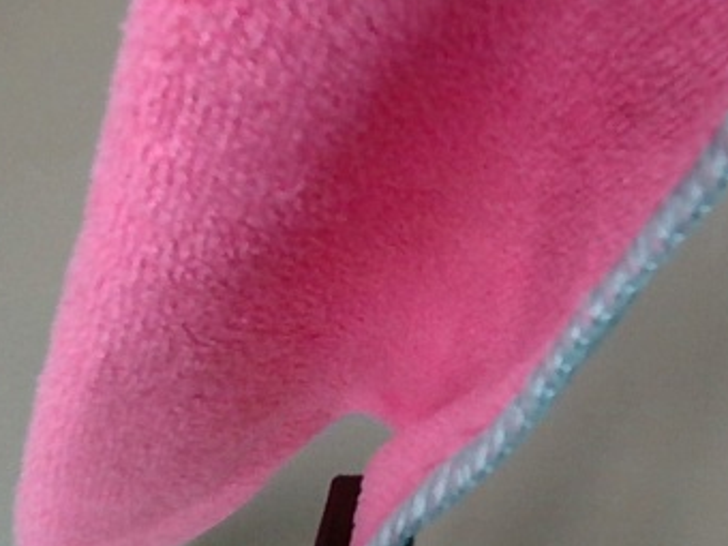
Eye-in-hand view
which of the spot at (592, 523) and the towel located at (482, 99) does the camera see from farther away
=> Farther: the spot at (592, 523)
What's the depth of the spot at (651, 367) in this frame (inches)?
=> Around 18.6in.
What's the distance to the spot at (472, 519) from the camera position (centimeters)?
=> I'd say 40.1cm.
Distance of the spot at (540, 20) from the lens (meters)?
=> Somewhere near 0.119m.
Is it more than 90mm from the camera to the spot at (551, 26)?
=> yes
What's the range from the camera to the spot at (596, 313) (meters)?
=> Maybe 0.112m.
